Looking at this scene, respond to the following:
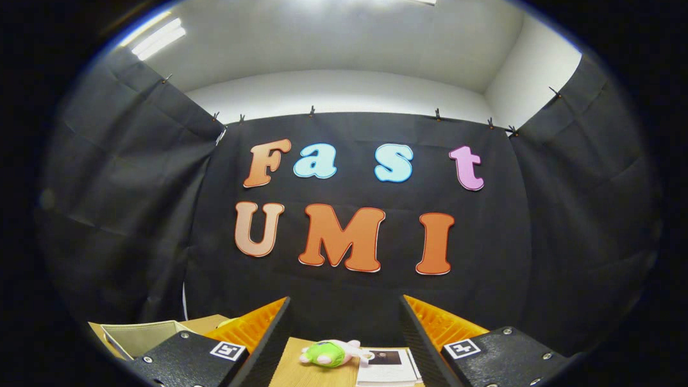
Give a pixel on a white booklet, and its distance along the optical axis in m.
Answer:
(388, 366), 0.386 m

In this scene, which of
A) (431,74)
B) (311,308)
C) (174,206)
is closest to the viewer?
(311,308)

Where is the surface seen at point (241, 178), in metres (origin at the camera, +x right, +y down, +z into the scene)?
(-0.579, -0.106, 1.091)

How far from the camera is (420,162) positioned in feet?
3.271

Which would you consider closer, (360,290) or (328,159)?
(360,290)

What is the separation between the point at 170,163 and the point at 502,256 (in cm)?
178.5

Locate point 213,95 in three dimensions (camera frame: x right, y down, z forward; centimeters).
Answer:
(-161.9, -144.8, 198.8)

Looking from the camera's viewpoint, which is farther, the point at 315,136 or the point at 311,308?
the point at 315,136

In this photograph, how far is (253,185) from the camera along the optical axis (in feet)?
3.480

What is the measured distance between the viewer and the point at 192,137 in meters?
1.048

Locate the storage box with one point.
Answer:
(138,335)

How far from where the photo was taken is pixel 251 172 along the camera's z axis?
3.622ft

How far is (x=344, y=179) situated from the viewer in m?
0.999

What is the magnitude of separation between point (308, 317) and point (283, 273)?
24.6cm

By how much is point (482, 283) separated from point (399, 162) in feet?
2.531

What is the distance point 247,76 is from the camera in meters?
2.129

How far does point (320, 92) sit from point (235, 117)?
2.719 ft

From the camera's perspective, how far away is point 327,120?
1.222 meters

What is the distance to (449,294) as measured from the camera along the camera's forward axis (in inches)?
27.39
